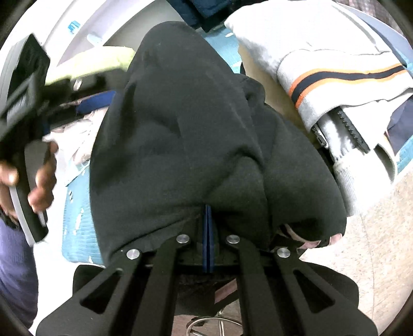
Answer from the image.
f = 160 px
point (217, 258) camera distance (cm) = 7.3
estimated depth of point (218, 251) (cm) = 7.7
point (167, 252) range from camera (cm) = 7.1
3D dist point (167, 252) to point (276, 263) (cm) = 5.5
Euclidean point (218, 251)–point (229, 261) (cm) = 0.9
